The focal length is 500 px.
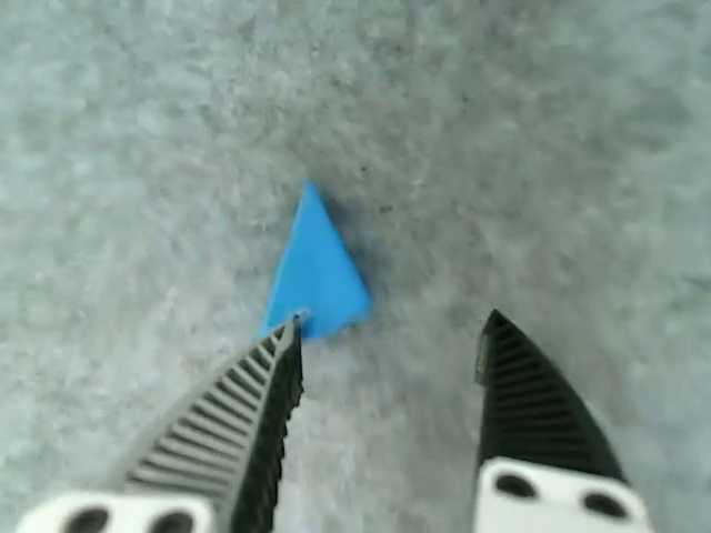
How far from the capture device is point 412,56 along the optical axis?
0.400 feet

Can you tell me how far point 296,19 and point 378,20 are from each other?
0.020 meters

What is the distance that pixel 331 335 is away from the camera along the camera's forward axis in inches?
5.21

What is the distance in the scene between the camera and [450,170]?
126 millimetres

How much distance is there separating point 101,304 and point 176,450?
6.6 centimetres

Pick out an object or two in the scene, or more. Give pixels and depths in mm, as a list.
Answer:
- blue triangle (317, 278): 120 mm

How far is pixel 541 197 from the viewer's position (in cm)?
11.7

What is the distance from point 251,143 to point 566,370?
9.9cm

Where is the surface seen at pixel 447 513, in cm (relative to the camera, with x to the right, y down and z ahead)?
(2.7, 7.1, 14.6)

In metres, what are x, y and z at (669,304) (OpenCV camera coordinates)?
(0.077, 0.009, 0.122)

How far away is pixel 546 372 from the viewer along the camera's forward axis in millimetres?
101

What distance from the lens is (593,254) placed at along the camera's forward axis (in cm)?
11.9

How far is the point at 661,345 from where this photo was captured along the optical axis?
12.6cm

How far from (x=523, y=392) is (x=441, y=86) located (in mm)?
74

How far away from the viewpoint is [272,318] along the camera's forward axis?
0.405ft
